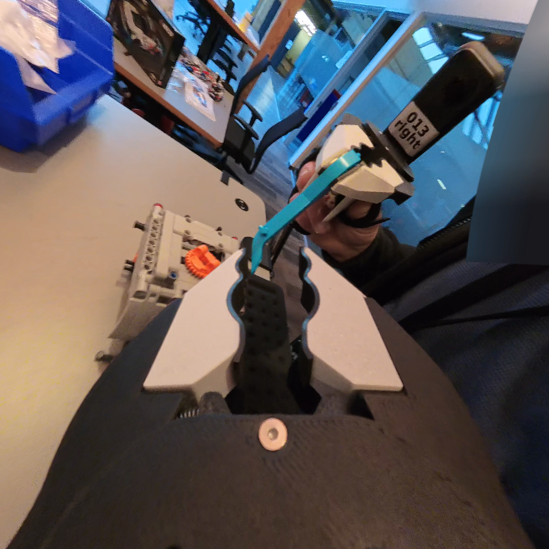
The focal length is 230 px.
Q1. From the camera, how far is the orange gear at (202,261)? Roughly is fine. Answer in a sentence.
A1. I'd say 20 centimeters.

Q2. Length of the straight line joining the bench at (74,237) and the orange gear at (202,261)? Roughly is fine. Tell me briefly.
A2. Around 15 centimeters, point to point.

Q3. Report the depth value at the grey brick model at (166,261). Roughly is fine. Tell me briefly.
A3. Somewhere near 17 centimeters.

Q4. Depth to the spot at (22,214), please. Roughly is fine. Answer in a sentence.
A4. It's about 22 centimeters away.

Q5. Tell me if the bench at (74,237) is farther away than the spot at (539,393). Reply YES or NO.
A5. YES

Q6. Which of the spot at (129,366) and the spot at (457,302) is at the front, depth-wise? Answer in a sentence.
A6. It's the spot at (129,366).

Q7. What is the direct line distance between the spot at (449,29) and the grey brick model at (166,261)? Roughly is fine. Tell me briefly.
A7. About 447 centimeters, straight-line.

